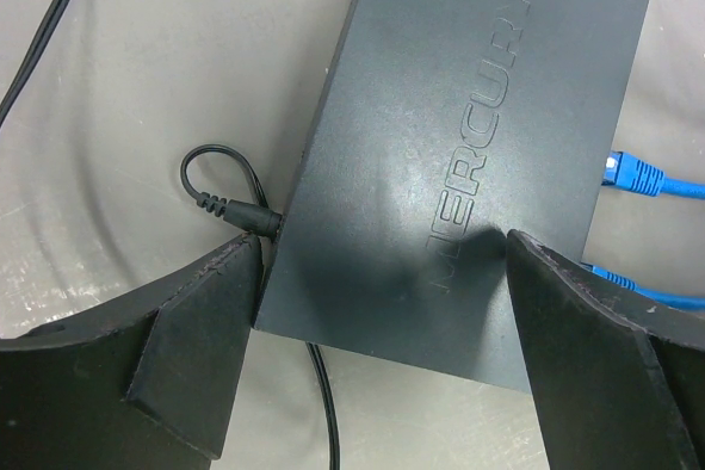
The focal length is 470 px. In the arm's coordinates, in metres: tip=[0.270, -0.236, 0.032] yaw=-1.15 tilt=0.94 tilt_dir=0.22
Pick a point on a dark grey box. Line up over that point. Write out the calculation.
Dark grey box: pixel (470, 109)
Where the gripper would land: (382, 244)
Offset right in the image ≈ 0.027 m
Offset up in the image ≈ 0.043 m
Image right, in the arm's axes = (cos(yaw), sin(yaw)) = (cos(-1.15), sin(-1.15)) = (0.408, -0.913)
Image up, in the arm's axes = (-sin(yaw), cos(yaw)) = (0.913, 0.408)
Move = offset right × image right + offset up × image up = 0.027 × (0.408, -0.913) + 0.043 × (0.913, 0.408) = (0.050, -0.007) m
Goal = tip + move = (0.270, -0.236) + (0.050, -0.007) = (0.320, -0.243) m
Length of the move = √(0.050² + (-0.007)²) = 0.050 m
Lined up already (within 0.02 m)? 0.050 ≥ 0.02, so no
